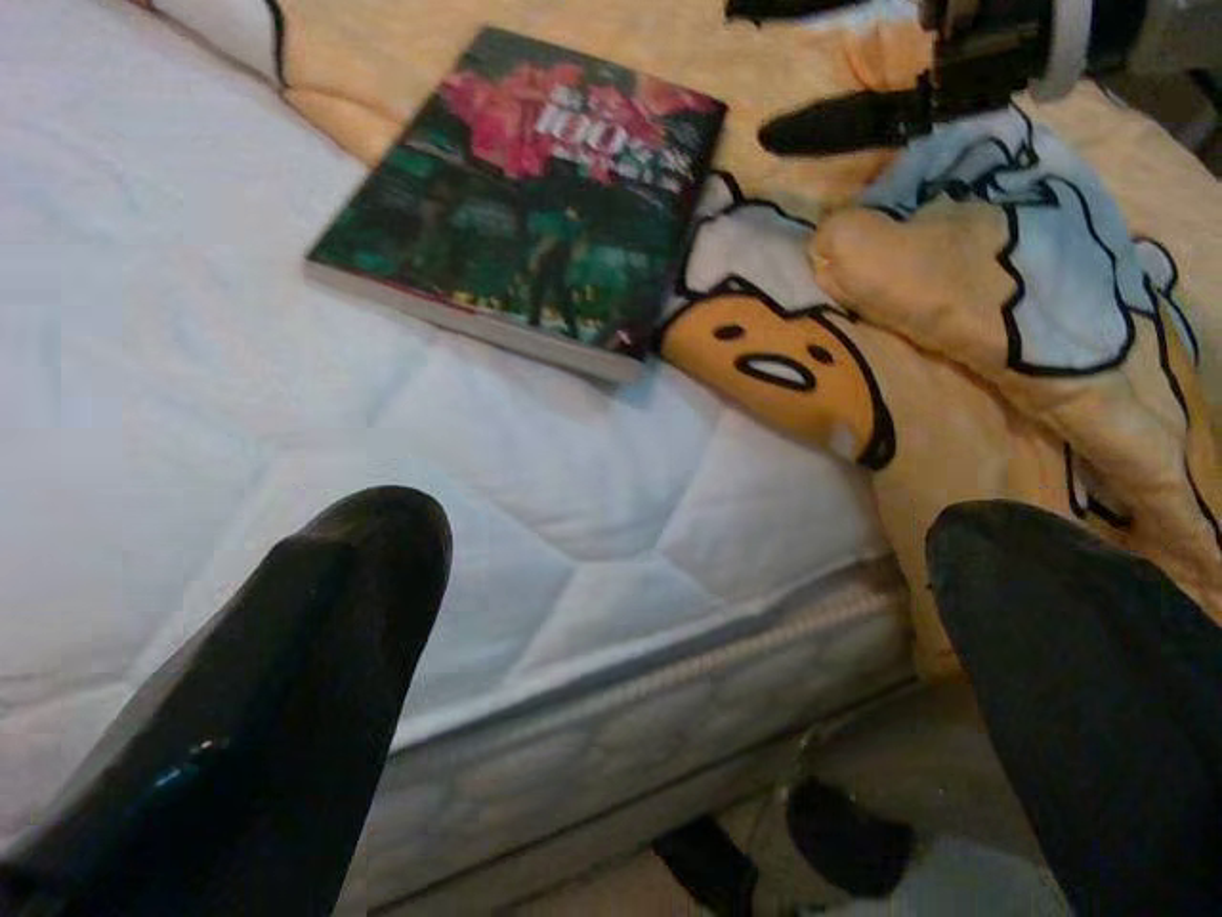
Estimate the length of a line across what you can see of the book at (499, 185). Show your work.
Physical span ≈ 13.1 cm
Edge pixels: (391, 149), (679, 245)
Span in the image = √((679 − 391)² + (245 − 149)²) = 304 px
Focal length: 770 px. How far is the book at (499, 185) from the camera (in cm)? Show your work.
Depth = focal length × physical span ÷ span in the image = 770 × 13.1 ÷ 304 = 33.2 cm
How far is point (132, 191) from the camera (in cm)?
30.8
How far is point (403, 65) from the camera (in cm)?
36.7
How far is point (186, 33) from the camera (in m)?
0.380
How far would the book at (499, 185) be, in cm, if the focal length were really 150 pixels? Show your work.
Depth = focal length × physical span ÷ span in the image = 150 × 13.1 ÷ 304 = 6.5 cm
